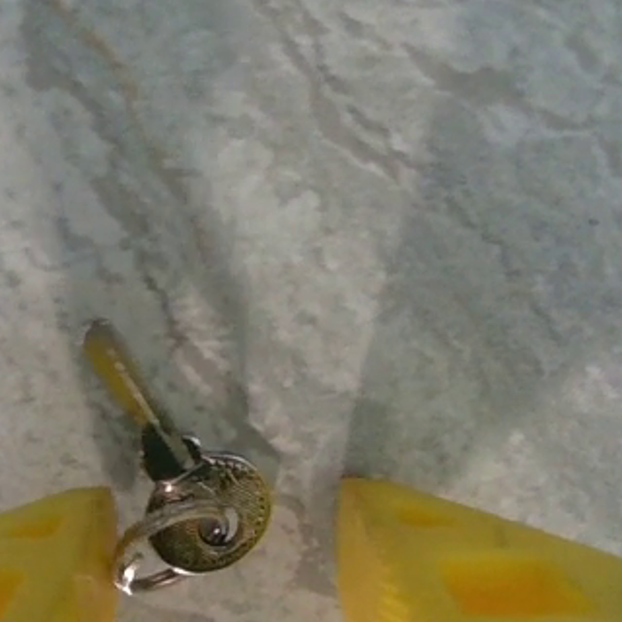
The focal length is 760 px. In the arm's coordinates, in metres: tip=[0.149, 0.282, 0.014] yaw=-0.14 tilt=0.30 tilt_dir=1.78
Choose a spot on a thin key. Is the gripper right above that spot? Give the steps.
Thin key: pixel (160, 438)
Going straight down, the gripper lands at: (228, 521)
Error right in the picture ~ -0.008 m
Error up in the picture ~ 0.012 m
Picture right, in the arm's axes = (cos(yaw), sin(yaw)) = (cos(-0.14), sin(-0.14)) = (0.990, -0.140)
Picture up, in the arm's axes = (-sin(yaw), cos(yaw)) = (0.140, 0.990)
Move = error right * picture right + error up * picture up = -0.008 * (0.990, -0.140) + 0.012 * (0.140, 0.990) = (-0.006, 0.013) m
New position = tip + move = (0.149, 0.282) + (-0.006, 0.013) = (0.143, 0.295) m
Length of the move = sqrt((-0.006)**2 + 0.013**2) = 0.014 m
Lined up (within 0.02 m)? 0.014 < 0.02, so yes
